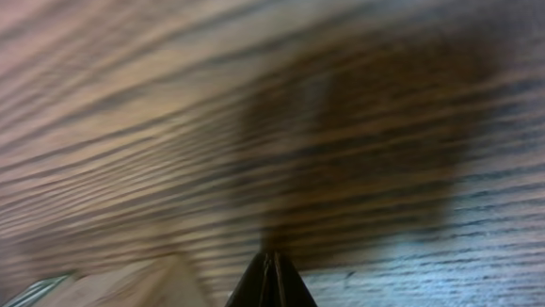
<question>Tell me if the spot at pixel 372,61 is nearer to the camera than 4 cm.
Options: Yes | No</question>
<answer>No</answer>
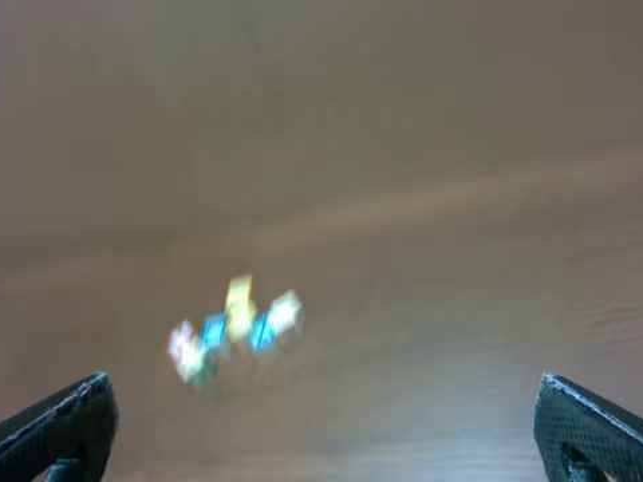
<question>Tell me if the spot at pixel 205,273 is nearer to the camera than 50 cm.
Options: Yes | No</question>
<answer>No</answer>
